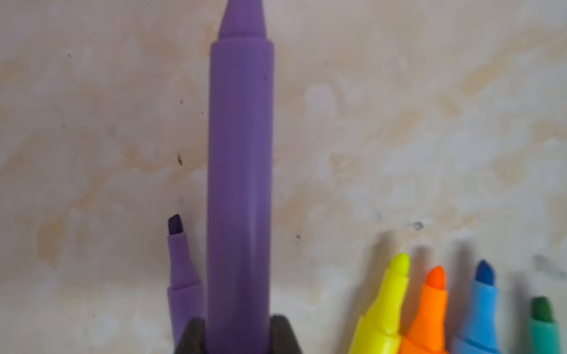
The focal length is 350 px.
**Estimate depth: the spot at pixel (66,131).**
0.152 metres

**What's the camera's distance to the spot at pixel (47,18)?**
0.153 metres

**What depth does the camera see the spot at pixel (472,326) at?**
0.137 metres

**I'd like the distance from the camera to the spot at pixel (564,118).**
0.147 metres

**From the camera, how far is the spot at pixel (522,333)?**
0.146 metres

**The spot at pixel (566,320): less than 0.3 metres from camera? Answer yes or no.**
yes

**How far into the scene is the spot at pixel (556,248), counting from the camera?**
0.146 metres

